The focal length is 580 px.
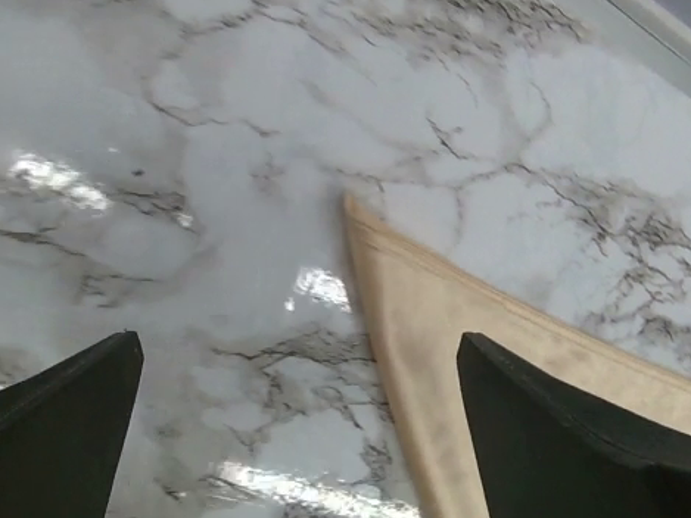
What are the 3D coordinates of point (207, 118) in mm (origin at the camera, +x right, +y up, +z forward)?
(-58, 59, 242)

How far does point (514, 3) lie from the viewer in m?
0.285

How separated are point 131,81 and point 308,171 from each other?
0.269ft

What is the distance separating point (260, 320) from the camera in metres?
0.260

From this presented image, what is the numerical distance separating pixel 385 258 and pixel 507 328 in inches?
3.15

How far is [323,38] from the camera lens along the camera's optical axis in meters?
0.255

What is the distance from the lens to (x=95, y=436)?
0.117 meters

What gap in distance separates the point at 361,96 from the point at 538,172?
4.04 inches

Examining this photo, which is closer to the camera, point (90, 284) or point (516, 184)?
point (90, 284)

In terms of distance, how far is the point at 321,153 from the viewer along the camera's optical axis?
0.260 meters

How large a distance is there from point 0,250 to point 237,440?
0.130 m

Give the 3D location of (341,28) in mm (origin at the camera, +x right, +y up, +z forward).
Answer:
(-2, 102, 257)

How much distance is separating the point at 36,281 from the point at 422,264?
17.2 cm

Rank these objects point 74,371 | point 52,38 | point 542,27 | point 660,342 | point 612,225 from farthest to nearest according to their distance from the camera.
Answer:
point 660,342 > point 612,225 > point 542,27 > point 52,38 > point 74,371

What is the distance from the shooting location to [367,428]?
28.4 cm

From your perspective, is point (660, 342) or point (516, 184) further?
point (660, 342)

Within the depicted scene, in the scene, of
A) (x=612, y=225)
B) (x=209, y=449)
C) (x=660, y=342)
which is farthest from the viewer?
(x=660, y=342)

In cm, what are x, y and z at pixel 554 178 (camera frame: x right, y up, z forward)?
(10.8, 4.1, 30.4)

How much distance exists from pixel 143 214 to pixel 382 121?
0.376 ft

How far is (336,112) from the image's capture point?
0.261m

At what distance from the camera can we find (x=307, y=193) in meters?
0.260

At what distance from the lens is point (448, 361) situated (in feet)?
0.960
